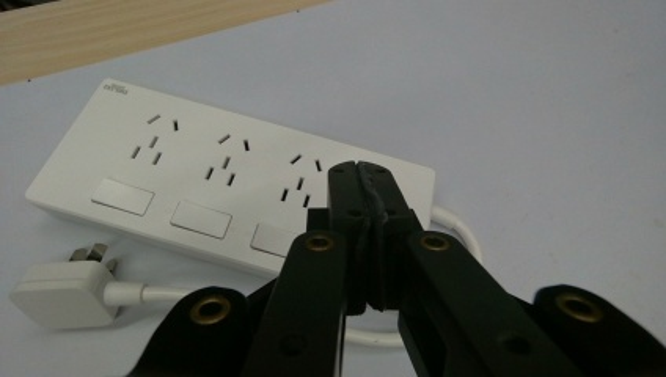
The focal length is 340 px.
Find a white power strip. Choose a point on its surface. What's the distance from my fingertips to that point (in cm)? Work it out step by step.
Where the fingertips would meet: at (362, 211), depth ≈ 11.4 cm
White power strip: at (170, 168), depth ≈ 19.0 cm
Forward = object depth − fingertip depth = 19.0 − 11.4 = 7.6 cm
Right of the fingertips ≈ -10.0 cm
Down from the fingertips ≈ -1.9 cm
Distance = √(forward² + right² + down²) = √(7.6² + (-10.0)² + (-1.9)²) = 12.7 cm
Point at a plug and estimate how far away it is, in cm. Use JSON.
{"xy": [57, 294], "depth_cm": 15.1}
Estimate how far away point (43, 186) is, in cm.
17.9
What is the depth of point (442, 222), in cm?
21.0
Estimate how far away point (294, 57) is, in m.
0.261
